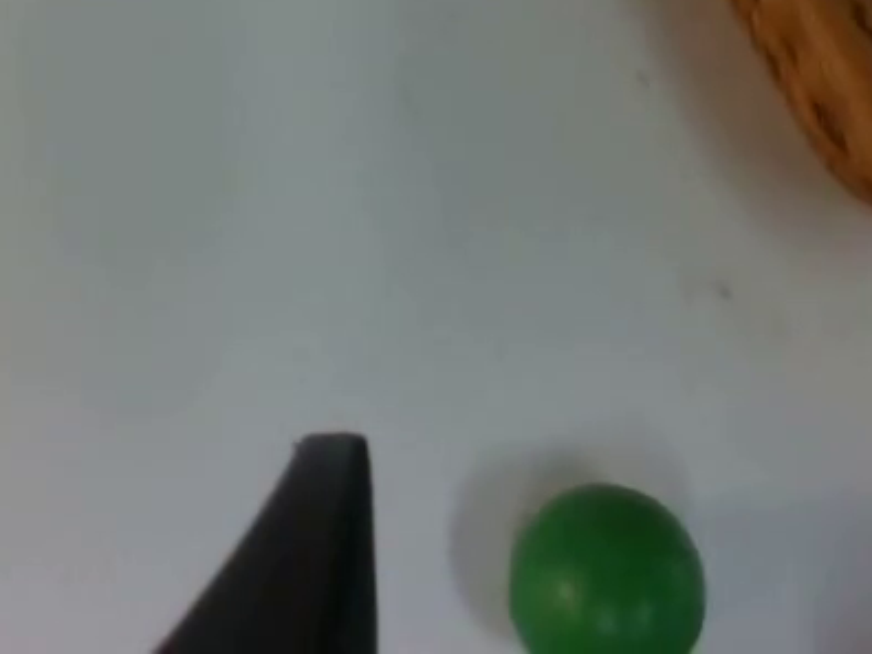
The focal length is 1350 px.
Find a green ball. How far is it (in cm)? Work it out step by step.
Position in the image: (604, 571)
Edge pixels: (509, 568), (701, 568)
Apparent span = 701 - 509 = 192 px
True span: about 4.1 cm
Distance from the camera = focal length * true span / apparent span = 1350 * 4.1 / 192 = 28.8 cm
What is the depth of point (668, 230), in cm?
34.3
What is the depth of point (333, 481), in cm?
13.5
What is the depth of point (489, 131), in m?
0.333
